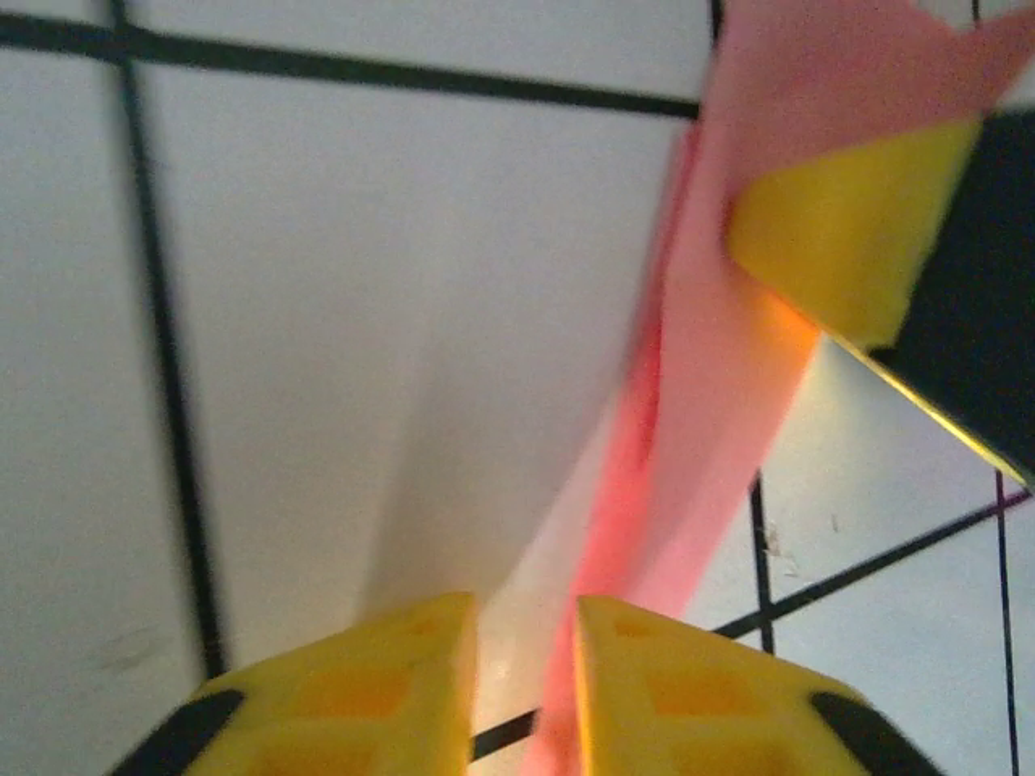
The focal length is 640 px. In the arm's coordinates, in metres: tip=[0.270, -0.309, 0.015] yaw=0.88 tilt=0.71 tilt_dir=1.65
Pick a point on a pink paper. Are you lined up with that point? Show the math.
Pink paper: pixel (814, 76)
Going straight down, the gripper lands at: (499, 610)
Offset right in the picture ≈ 0.074 m
Offset up in the picture ≈ 0.102 m
Picture right, in the arm's axes = (cos(yaw), sin(yaw)) = (cos(0.88), sin(0.88)) = (0.637, 0.771)
Picture up, in the arm's axes = (-sin(yaw), cos(yaw)) = (-0.771, 0.637)
Move = offset right × picture right + offset up × picture up = 0.074 × (0.637, 0.771) + 0.102 × (-0.771, 0.637) = (-0.032, 0.122) m
New position = tip + move = (0.270, -0.309) + (-0.032, 0.122) = (0.238, -0.187) m
Length of the move = √((-0.032)² + 0.122²) = 0.126 m
Lined up (within 0.02 m)? 0.126 ≥ 0.02, so no
